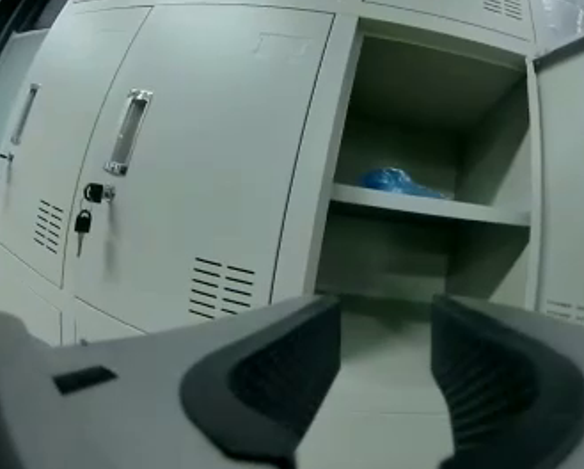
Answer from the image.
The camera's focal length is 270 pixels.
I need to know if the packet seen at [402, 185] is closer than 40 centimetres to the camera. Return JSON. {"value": true}
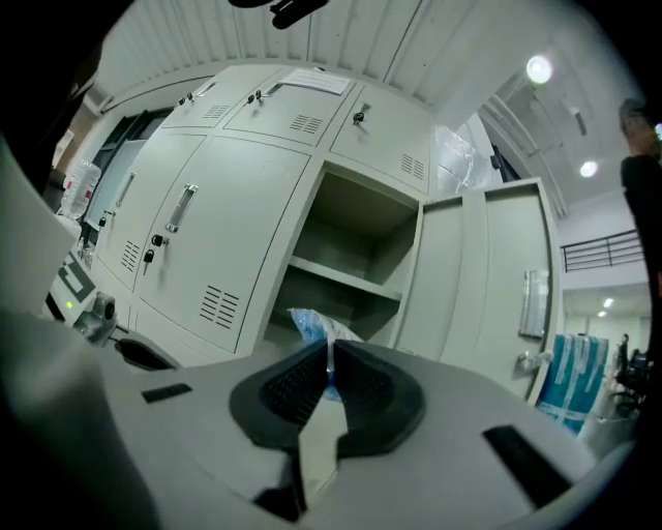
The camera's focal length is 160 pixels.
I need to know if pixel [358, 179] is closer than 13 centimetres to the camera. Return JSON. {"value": false}
